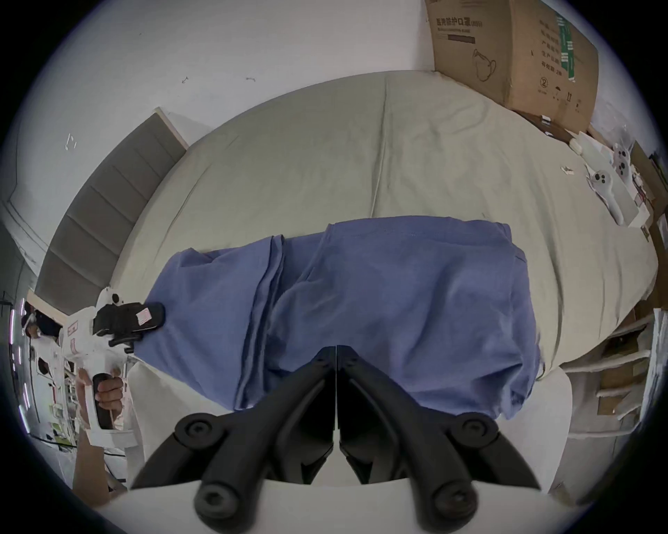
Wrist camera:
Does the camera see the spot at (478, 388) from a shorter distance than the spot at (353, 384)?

No.

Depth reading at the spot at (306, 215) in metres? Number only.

0.240

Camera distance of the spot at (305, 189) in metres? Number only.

0.265

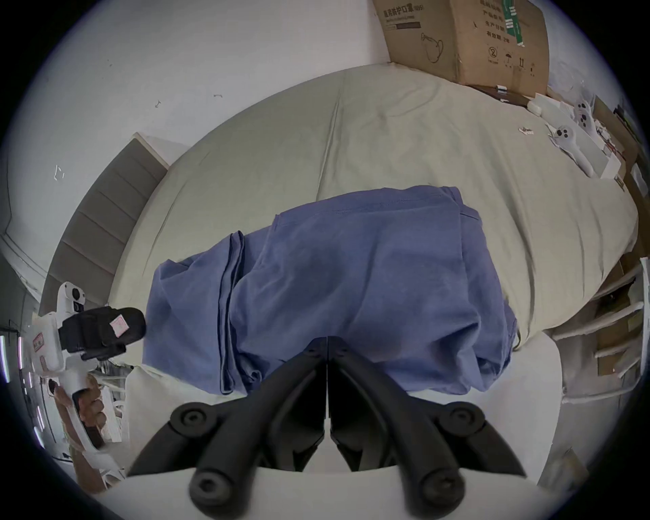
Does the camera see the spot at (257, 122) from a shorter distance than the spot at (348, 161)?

No.

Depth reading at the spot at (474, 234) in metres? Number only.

0.122

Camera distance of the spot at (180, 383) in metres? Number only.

0.174

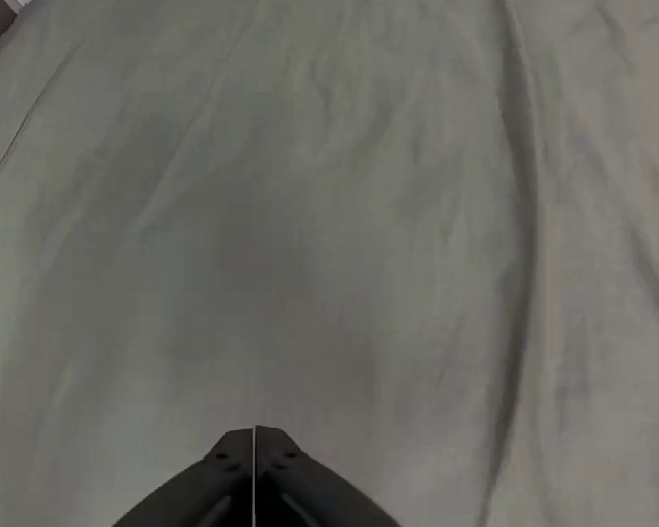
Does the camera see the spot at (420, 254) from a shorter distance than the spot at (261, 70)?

Yes.

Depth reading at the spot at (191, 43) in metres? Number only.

0.312

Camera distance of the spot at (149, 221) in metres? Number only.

0.225

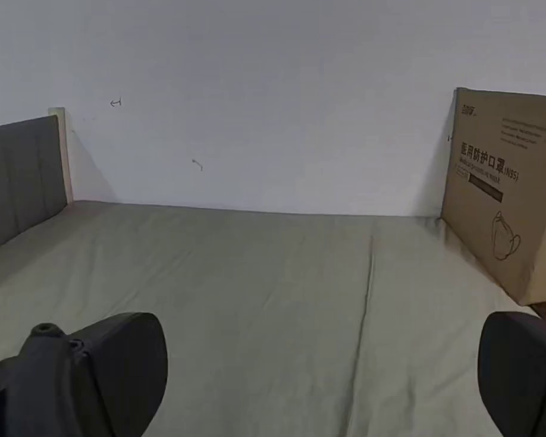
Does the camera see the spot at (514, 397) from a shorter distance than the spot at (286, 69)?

Yes.

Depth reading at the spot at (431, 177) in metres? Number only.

1.149

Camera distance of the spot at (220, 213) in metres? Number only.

1.194

